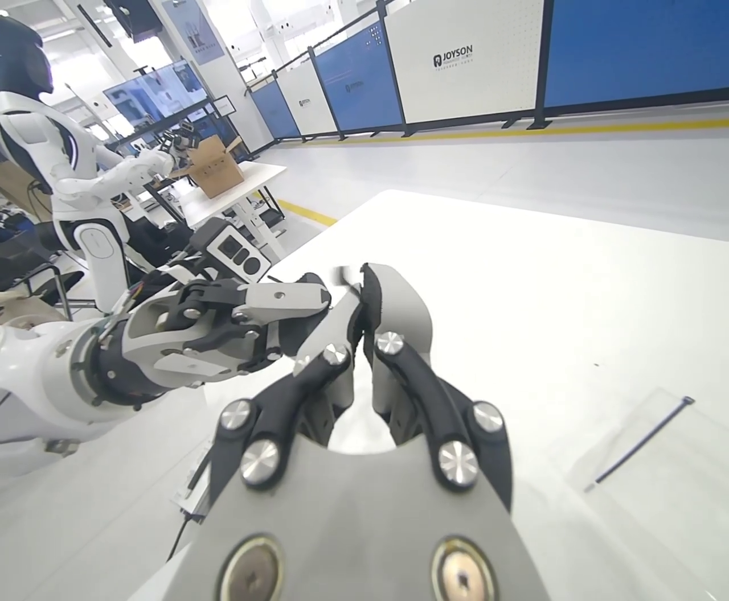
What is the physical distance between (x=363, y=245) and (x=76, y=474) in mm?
1902

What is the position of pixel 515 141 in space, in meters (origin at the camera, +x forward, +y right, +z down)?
(1.918, 1.107, -1.106)

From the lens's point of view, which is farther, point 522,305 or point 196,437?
point 196,437

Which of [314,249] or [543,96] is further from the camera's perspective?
[543,96]

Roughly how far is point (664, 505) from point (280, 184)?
3578mm

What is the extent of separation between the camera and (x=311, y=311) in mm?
155

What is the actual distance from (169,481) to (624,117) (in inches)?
125.05

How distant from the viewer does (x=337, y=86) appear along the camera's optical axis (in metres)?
3.119

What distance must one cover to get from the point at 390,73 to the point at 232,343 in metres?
3.274

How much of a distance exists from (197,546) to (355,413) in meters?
0.264

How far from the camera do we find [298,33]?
4081mm

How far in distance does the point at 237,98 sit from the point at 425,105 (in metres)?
3.708

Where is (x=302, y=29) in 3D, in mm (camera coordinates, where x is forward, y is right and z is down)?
(4051, -1045, -4145)

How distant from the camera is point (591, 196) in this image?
4.274 feet

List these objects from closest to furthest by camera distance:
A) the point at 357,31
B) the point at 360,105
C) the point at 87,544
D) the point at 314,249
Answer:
the point at 314,249 → the point at 87,544 → the point at 357,31 → the point at 360,105

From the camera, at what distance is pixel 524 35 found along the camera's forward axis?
67.66 inches

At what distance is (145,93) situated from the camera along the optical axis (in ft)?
12.291

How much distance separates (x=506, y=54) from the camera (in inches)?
72.87

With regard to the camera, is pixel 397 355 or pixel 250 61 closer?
pixel 397 355

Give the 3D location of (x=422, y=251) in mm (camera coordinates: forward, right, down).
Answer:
(461, 100, -66)

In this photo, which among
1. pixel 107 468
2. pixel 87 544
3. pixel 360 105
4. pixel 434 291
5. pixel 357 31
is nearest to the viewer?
pixel 434 291

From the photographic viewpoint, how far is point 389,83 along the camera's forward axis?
2632 mm

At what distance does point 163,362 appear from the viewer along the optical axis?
0.508 ft
